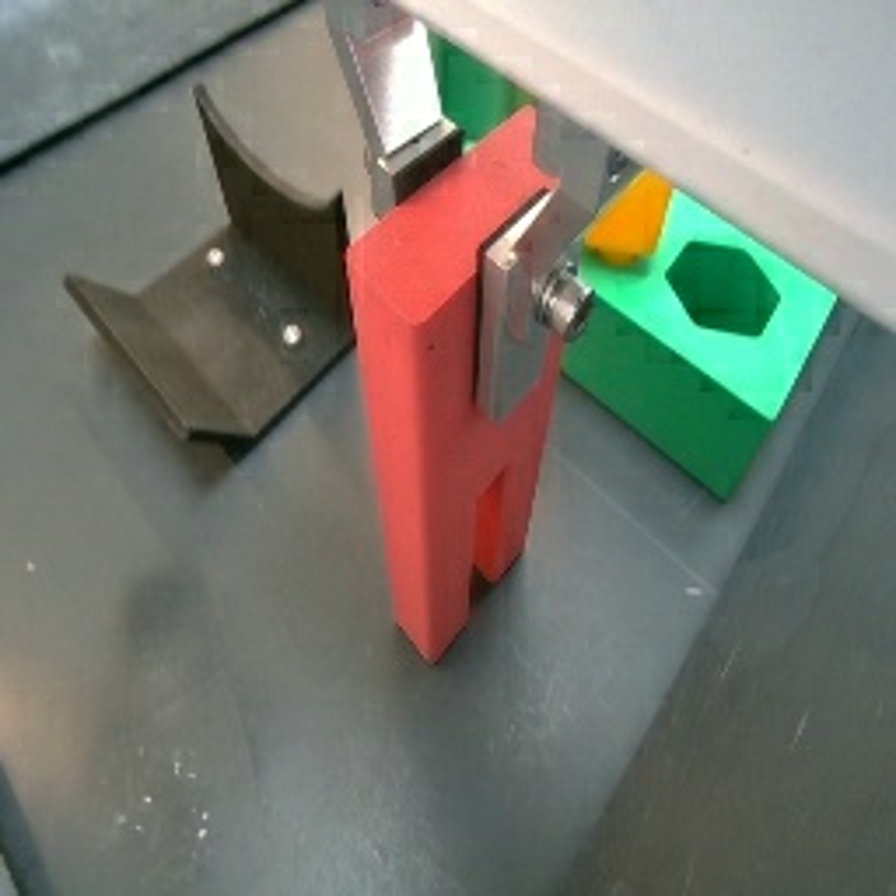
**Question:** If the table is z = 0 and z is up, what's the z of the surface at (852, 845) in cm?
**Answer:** 6.3 cm

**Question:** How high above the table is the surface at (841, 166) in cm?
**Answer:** 19.7 cm

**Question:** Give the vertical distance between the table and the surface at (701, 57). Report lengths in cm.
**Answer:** 19.9 cm

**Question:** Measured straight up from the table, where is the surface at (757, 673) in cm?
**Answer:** 3.2 cm

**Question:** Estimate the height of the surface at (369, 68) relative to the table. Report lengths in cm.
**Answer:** 16.9 cm

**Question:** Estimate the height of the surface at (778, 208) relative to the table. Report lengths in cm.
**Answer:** 19.1 cm

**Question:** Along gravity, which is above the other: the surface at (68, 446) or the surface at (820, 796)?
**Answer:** the surface at (820, 796)

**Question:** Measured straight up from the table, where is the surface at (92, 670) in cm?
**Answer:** 0.0 cm

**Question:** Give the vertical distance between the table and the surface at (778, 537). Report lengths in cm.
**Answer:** 1.9 cm

